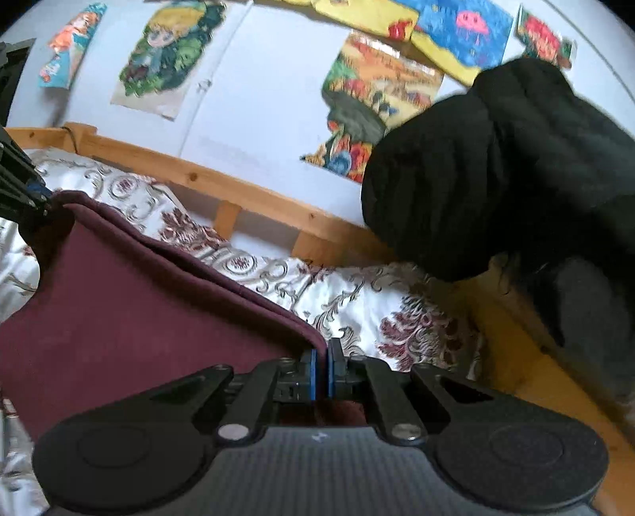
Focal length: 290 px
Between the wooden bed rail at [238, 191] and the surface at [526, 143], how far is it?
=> about 545 mm
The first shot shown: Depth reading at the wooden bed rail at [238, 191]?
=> about 603 mm
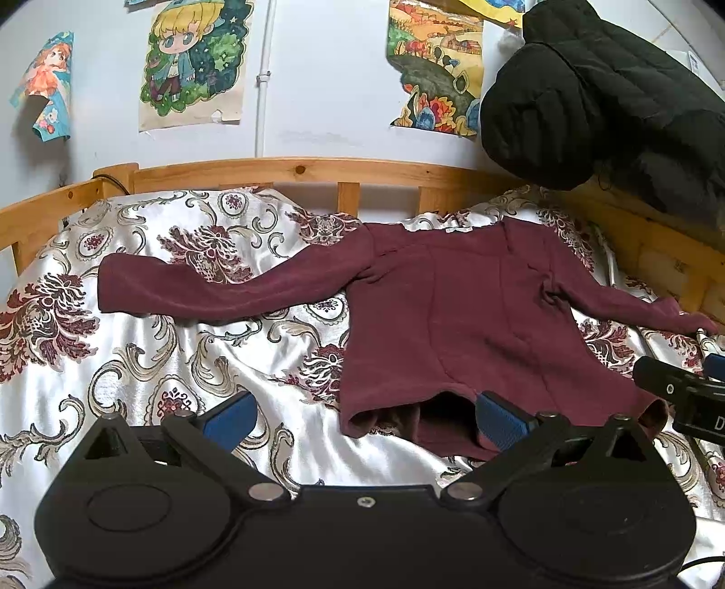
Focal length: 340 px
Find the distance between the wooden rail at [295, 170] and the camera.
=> about 661 mm
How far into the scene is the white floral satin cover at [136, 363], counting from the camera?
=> about 288 mm
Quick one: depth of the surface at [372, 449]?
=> about 249 mm
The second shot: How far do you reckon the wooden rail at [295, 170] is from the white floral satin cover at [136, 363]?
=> about 520 mm
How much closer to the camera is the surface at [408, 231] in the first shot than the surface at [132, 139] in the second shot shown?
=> 181 mm
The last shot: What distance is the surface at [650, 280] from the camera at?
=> about 514 mm
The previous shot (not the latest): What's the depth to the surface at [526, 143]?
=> about 267 mm
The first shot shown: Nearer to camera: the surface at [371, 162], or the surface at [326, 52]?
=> the surface at [371, 162]
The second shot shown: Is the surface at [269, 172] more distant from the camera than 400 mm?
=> yep
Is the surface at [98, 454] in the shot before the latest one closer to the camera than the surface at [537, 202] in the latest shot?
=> yep
